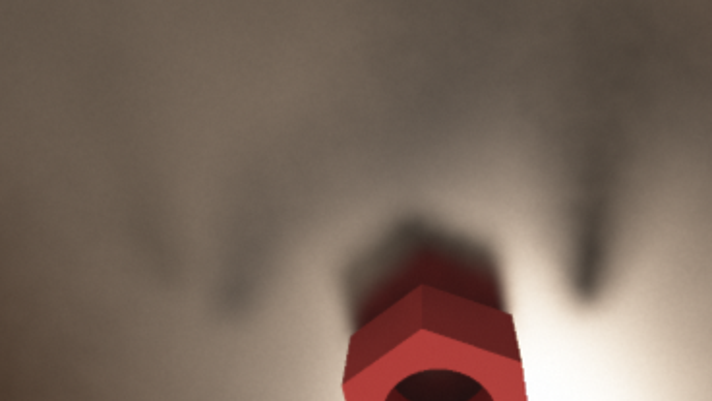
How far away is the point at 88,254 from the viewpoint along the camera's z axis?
14.9 centimetres

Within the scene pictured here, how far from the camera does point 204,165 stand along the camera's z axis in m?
0.140

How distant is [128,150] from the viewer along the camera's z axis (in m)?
0.140

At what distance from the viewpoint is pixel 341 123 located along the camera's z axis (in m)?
0.135

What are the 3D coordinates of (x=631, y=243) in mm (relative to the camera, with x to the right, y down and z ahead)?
(51, 8, 138)

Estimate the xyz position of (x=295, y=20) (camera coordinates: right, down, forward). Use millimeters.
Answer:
(-10, -31, 129)

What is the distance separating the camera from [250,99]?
0.135 meters

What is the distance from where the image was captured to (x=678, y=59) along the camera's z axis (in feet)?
0.413

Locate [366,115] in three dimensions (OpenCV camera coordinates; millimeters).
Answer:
(2, -15, 134)

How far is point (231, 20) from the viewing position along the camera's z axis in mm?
130

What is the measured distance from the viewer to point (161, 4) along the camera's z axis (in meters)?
0.130

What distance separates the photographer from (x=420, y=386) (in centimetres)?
15.3
